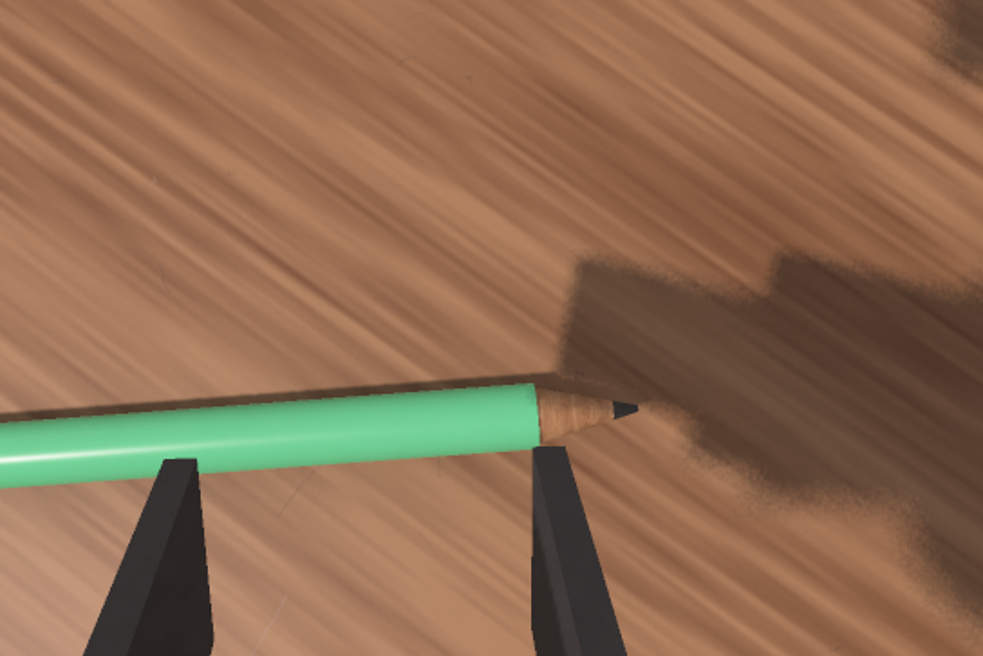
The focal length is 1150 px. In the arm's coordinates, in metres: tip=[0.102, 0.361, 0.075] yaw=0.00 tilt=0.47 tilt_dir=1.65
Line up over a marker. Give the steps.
Marker: at (179, 436)
Where the gripper would land: (409, 496)
Error right in the image ≈ -0.038 m
Error up in the image ≈ 0.011 m
Image right, in the arm's axes = (cos(yaw), sin(yaw)) = (cos(0.00), sin(0.00)) = (1.000, 0.000)
Image up, in the arm's axes = (-sin(yaw), cos(yaw)) = (0.000, 1.000)
Move = error right × image right + error up × image up = -0.038 × (1.000, 0.000) + 0.011 × (0.000, 1.000) = (-0.038, 0.011) m
Goal = tip + move = (0.102, 0.361) + (-0.038, 0.011) = (0.064, 0.372) m
Length of the move = √((-0.038)² + 0.011²) = 0.040 m
Lined up to begin with (within 0.02 m)? 0.040 ≥ 0.02, so no
